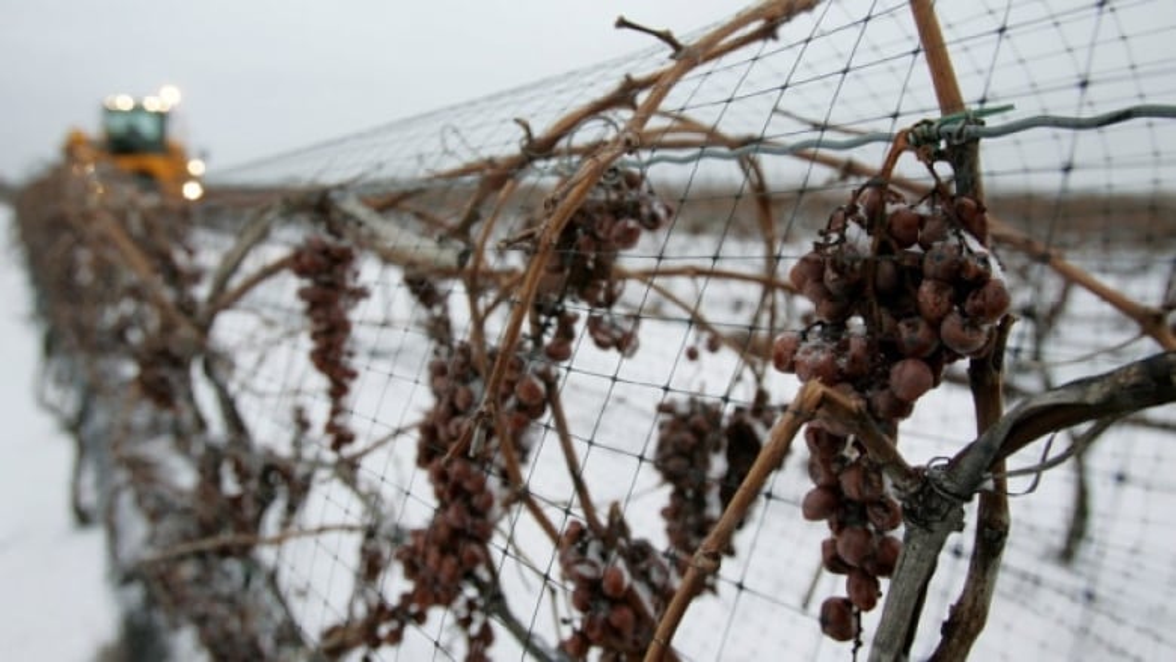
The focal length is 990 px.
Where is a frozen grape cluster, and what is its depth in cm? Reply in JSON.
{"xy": [885, 356], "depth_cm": 35.1}
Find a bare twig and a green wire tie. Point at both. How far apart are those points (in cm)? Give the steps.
Bare twig: at (572, 459), depth ≈ 54.9 cm
Green wire tie: at (952, 125), depth ≈ 35.1 cm
Gap in the image plane ≈ 19.8 cm
Depth gap = 54.9 - 35.1 = 19.8 cm
Straight-line distance = √(gap in the image plane² + depth gap²) = √(19.8² + 19.8²) = 28.0 cm
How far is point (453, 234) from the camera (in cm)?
60.2
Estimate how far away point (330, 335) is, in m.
0.734
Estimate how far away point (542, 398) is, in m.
0.524
